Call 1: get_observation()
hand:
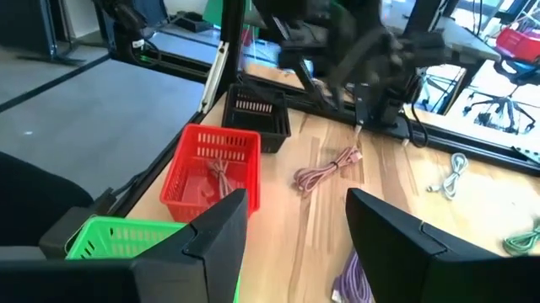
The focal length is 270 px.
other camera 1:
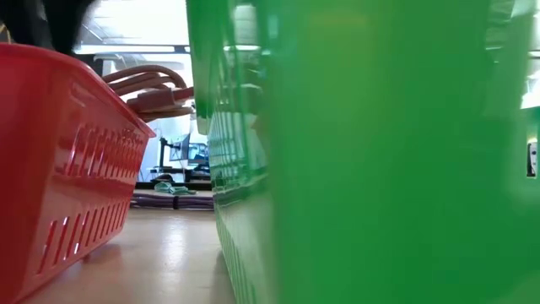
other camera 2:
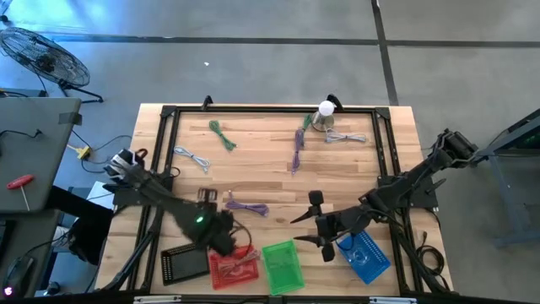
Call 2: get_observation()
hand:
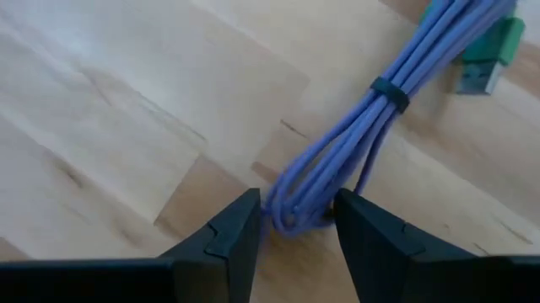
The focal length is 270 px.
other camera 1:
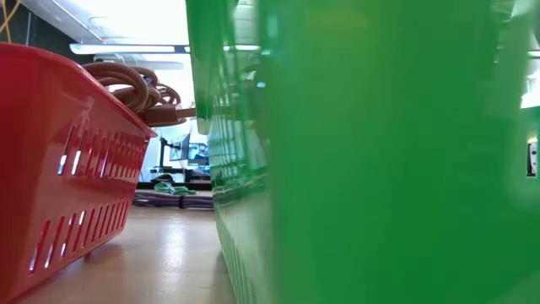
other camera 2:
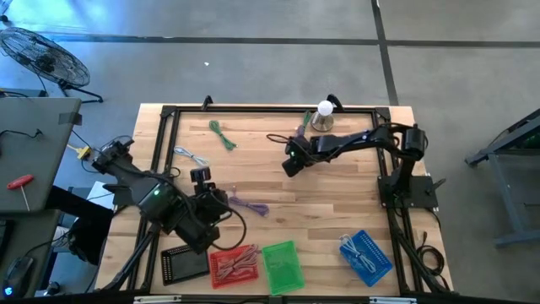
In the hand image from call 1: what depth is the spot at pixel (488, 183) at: About 0.55 m
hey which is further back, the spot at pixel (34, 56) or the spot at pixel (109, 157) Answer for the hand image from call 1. The spot at pixel (34, 56)
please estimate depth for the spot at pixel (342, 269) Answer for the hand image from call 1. About 0.35 m
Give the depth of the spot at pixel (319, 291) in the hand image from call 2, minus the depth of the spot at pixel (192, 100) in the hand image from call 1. -2.00 m
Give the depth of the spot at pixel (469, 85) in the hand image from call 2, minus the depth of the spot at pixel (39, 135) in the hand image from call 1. -1.45 m
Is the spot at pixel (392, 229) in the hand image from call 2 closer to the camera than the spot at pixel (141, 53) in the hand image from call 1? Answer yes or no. Yes
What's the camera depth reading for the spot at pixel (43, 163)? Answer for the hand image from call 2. About 0.12 m
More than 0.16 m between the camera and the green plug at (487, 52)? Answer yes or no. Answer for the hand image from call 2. No
